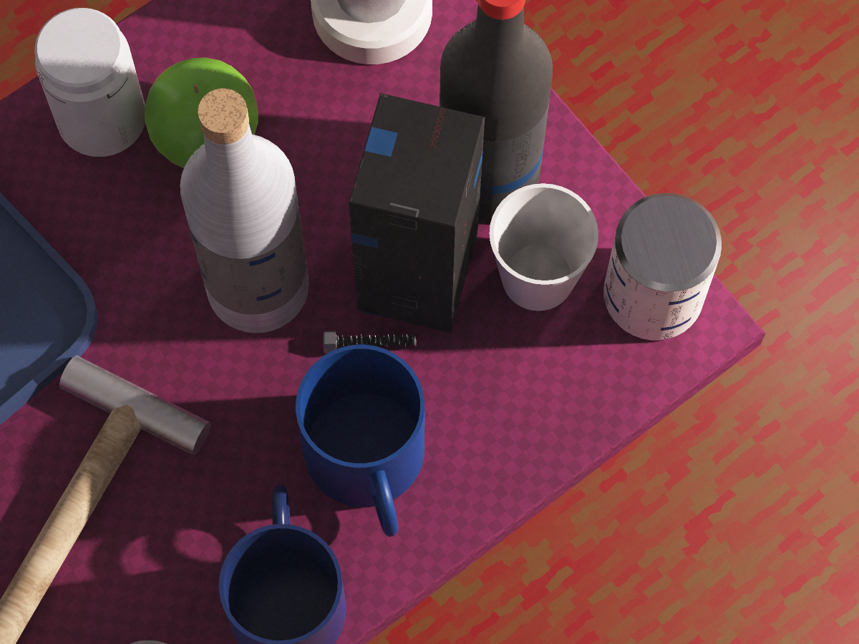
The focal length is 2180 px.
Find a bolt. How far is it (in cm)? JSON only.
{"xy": [373, 340], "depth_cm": 158.8}
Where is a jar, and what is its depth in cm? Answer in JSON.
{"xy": [90, 81], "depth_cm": 153.7}
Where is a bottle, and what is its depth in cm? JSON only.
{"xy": [502, 92], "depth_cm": 144.0}
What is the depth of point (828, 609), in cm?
243.7
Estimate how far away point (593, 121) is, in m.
2.639
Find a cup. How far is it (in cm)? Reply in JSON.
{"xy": [542, 244], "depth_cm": 162.1}
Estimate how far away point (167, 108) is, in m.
1.585
